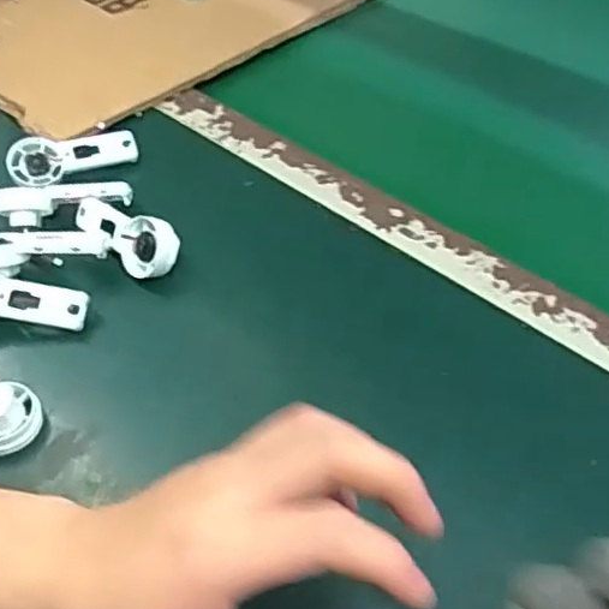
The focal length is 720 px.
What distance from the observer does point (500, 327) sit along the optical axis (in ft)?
1.441

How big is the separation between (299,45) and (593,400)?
46.8 centimetres

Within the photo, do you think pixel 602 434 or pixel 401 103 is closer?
pixel 602 434

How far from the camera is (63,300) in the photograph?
450 mm

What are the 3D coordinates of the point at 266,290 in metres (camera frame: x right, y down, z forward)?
(-0.026, -0.010, 0.479)

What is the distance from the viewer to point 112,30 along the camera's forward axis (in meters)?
0.752

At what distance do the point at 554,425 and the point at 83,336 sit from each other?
288 millimetres

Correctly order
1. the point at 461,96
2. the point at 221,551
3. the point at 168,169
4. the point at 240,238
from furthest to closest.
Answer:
the point at 461,96
the point at 168,169
the point at 240,238
the point at 221,551

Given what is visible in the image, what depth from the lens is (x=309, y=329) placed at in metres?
0.465

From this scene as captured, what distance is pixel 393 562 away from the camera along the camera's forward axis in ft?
0.800

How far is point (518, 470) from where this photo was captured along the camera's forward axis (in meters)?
0.397

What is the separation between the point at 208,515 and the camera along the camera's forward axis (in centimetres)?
25.5

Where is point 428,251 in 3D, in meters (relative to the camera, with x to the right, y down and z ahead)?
(0.084, -0.036, 0.489)

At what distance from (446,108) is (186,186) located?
242 mm

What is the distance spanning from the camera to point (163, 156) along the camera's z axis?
57.8 cm

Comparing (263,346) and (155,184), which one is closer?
(263,346)

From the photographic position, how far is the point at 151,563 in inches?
10.02

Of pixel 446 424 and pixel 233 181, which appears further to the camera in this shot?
pixel 233 181

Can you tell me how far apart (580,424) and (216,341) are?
0.727 ft

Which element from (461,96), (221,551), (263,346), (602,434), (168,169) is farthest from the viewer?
(461,96)

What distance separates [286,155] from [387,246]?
0.129 metres

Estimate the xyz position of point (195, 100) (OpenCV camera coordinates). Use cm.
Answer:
(-9.7, -18.0, 62.9)

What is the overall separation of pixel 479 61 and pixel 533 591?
552mm
